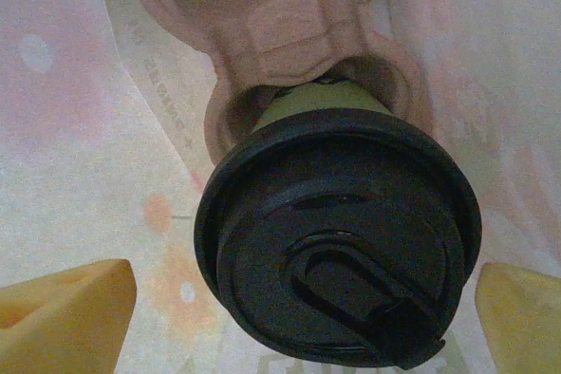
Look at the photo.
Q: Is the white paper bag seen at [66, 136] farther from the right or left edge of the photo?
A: right
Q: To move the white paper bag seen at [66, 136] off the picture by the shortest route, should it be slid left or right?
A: left
